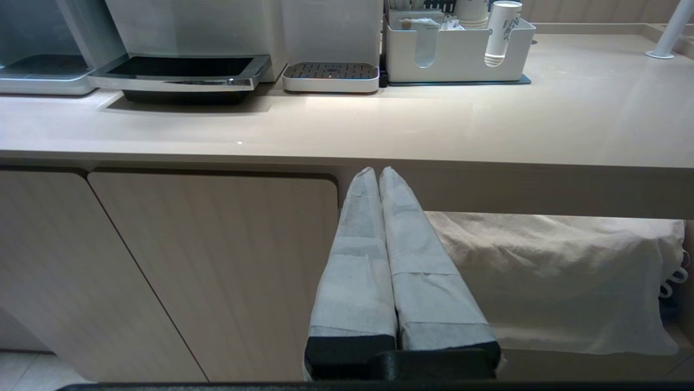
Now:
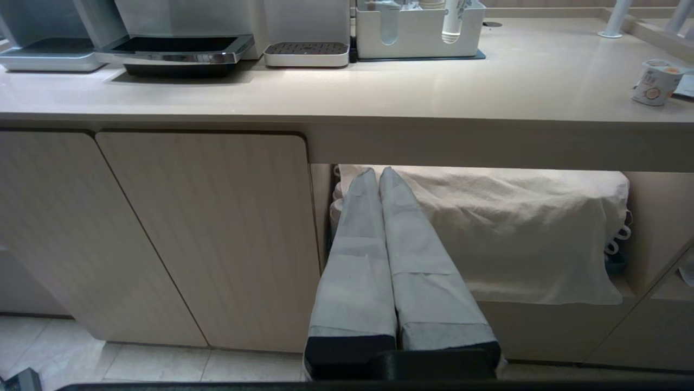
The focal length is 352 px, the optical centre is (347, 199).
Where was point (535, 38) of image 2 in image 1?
[579, 59]
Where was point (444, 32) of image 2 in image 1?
[487, 55]
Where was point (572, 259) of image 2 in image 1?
[621, 305]
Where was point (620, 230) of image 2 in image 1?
[675, 272]
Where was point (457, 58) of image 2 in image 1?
[499, 83]
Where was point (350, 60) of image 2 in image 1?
[380, 84]
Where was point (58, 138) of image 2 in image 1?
[43, 178]
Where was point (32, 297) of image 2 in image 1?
[16, 332]
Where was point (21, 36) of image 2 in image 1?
[4, 53]
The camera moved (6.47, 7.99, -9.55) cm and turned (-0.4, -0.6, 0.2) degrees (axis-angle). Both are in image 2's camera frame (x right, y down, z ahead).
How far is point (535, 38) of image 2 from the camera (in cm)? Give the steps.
Same point in image 1: (579, 59)
Lens distortion: small
With the camera's turn undone = (579, 59) rotated by (0.4, 0.6, -0.2) degrees = (584, 54)
Parallax in x = 584 - 535 = 49 px
Pixels from centre = 584 - 347 = 237 px
Depth = (focal length * move right - pixels from centre * move ahead) / parallax = (352 * 6.47 - 237 * (-9.55)) / 49 = (2277.44 - (-2263.35)) / 49 = 4540.79 / 49 = 92.7 cm
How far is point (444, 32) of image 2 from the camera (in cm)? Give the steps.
Same point in image 1: (487, 55)
Lens distortion: small
With the camera's turn undone = (487, 55) rotated by (0.4, 0.6, -0.2) degrees = (491, 51)
Parallax in x = 491 - 444 = 47 px
Pixels from centre = 491 - 347 = 144 px
Depth = (focal length * move right - pixels from centre * move ahead) / parallax = (352 * 6.47 - 144 * (-9.55)) / 47 = (2277.44 - (-1375.2)) / 47 = 3652.64 / 47 = 77.7 cm
